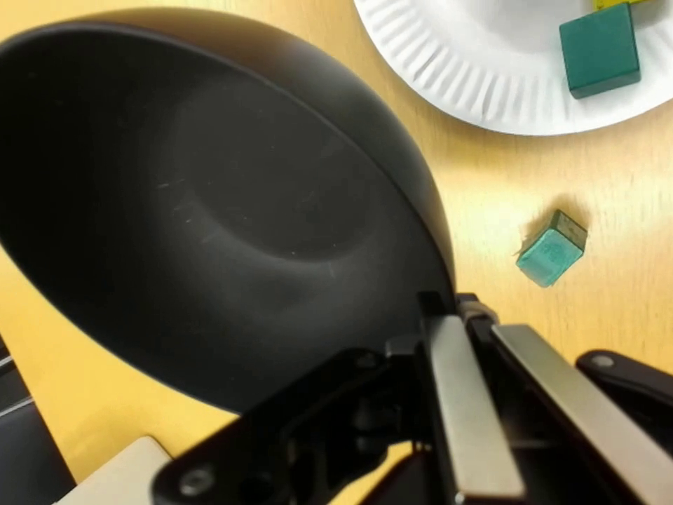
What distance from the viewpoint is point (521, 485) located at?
73 millimetres

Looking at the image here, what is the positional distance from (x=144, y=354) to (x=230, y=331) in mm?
39

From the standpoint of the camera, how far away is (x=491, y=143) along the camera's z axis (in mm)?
320

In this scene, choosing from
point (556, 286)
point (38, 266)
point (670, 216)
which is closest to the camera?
point (38, 266)

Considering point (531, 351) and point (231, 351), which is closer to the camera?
point (531, 351)

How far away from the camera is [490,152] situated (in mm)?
323

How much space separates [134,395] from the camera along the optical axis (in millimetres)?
649

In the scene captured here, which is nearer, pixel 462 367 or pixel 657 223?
pixel 462 367

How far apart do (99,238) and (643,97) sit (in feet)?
0.900

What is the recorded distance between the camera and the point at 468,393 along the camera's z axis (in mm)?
98

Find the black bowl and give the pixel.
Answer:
(269, 169)

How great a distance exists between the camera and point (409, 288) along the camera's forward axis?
0.203m

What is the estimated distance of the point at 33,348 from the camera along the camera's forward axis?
0.724 meters

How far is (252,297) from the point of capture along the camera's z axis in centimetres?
24.7

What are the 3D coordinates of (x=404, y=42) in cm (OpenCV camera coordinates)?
(4.1, -12.6, 30.8)

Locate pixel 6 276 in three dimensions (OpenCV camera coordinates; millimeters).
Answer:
(-422, 31, 677)

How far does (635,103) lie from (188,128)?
0.745ft

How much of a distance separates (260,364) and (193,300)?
4.4 centimetres
